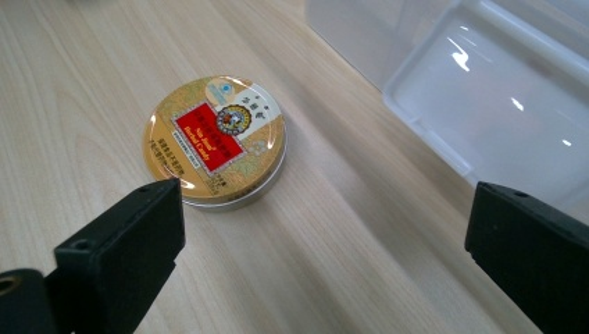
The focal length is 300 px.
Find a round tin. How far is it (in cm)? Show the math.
Location: (216, 135)
Edge pixels: (143, 143), (285, 143)
Size in the image = 285 - 143 = 142 px
Real size ≈ 6.9 cm
Distance from the camera = focal length · real size / size in the image = 300 · 6.9 / 142 = 14.6 cm
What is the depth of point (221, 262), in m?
0.145
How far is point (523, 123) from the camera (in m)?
0.097
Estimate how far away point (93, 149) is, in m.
0.174
